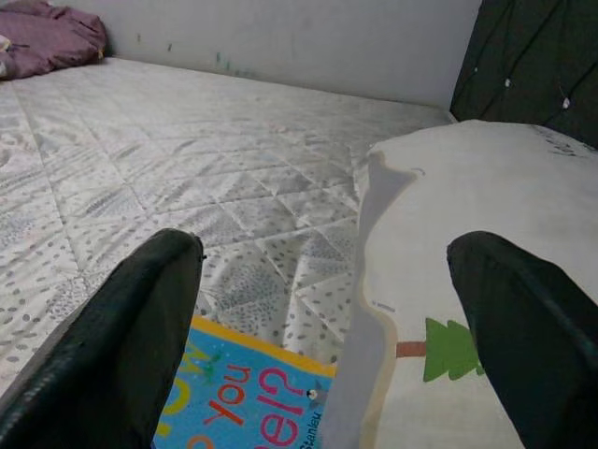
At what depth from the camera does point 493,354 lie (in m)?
0.084

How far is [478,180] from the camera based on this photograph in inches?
12.81

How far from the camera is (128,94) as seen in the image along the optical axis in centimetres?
100.6

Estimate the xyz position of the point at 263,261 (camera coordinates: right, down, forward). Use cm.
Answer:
(-4.3, 4.6, 45.5)

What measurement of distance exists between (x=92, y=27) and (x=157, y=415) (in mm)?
1619

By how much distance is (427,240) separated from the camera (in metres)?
0.283

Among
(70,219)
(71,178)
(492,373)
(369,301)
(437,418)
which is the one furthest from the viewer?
(71,178)

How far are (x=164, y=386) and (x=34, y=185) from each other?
0.583 metres

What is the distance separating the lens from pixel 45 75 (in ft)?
3.558

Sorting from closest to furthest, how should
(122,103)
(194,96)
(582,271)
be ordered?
(582,271), (122,103), (194,96)

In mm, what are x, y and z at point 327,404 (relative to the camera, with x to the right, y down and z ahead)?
(21, 131, 275)

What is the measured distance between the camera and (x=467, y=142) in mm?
406

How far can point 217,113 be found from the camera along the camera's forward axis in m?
0.953

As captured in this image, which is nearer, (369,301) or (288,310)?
(369,301)

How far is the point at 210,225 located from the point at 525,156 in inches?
14.37

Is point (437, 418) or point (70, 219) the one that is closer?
point (437, 418)

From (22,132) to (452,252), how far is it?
0.839 meters

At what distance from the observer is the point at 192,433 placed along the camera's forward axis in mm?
269

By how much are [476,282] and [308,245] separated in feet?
1.346

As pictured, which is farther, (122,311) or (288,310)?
(288,310)

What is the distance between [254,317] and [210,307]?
45 millimetres

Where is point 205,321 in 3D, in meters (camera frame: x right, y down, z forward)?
(-0.088, 0.093, 0.357)

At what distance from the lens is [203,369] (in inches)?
12.32
